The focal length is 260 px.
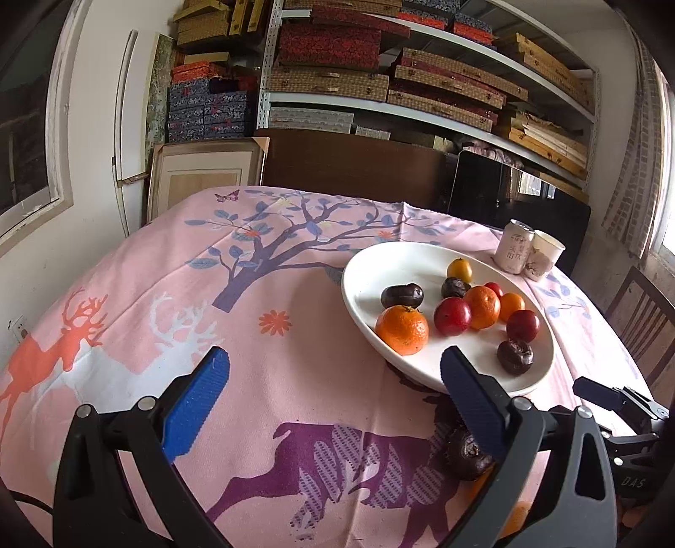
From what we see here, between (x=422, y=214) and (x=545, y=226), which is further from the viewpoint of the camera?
(x=545, y=226)

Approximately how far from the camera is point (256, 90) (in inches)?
39.14

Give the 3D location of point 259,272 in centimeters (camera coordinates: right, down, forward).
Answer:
(-9.0, -0.5, 30.7)

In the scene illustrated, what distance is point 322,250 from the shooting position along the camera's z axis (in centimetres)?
37.1

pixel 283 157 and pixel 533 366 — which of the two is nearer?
pixel 533 366

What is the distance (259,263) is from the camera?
32.5 centimetres

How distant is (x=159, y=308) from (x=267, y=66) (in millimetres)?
1190

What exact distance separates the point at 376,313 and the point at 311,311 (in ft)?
0.21

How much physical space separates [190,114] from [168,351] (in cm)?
141.9

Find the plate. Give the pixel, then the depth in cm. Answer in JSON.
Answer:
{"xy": [401, 261], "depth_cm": 34.0}

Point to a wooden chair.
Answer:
(641, 316)

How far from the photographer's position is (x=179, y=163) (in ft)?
3.40

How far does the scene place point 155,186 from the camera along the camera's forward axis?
1.06 m

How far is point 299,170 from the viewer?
1.11 m

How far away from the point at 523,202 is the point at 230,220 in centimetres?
125.4

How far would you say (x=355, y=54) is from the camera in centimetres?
76.7

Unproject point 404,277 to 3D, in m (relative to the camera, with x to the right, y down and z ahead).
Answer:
(0.090, 0.000, 0.325)

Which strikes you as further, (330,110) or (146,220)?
(146,220)

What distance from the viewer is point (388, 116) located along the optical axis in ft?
3.60
